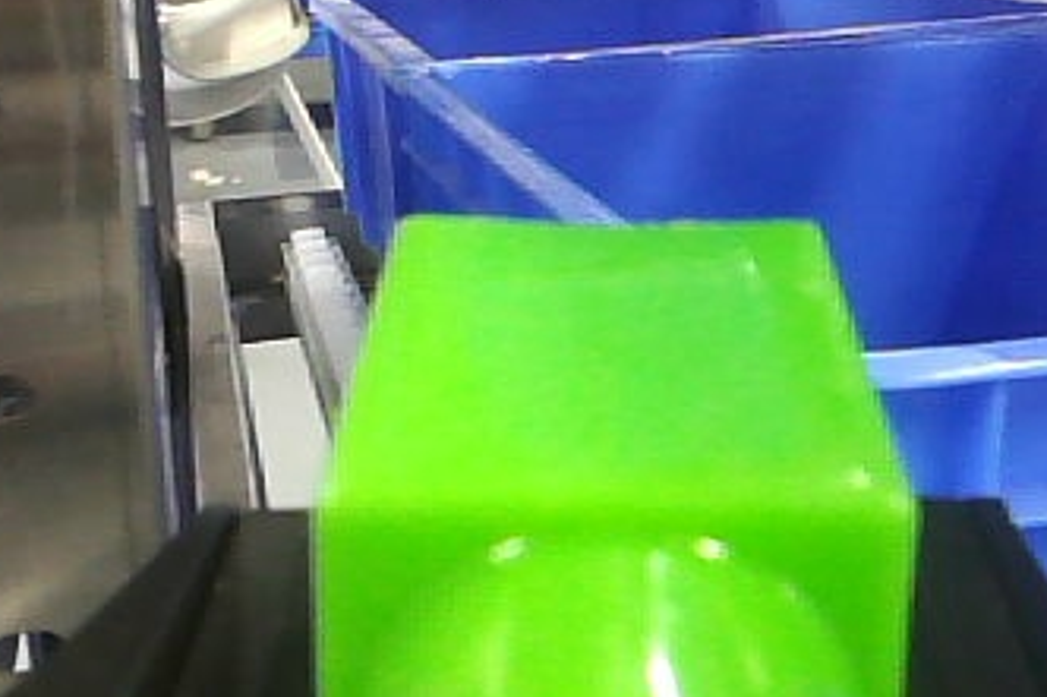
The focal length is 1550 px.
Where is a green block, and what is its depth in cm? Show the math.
Position in the image: (600, 421)
Opposite edges: (316, 600), (909, 600)
Size in the image = 909 − 316 = 593 px
Physical size ≈ 3.3 cm
Depth = focal length × physical size / size in the image = 1550 × 3.3 / 593 = 8.6 cm
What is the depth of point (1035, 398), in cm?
26.4
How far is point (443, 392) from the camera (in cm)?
9.6
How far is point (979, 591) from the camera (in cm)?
10.1
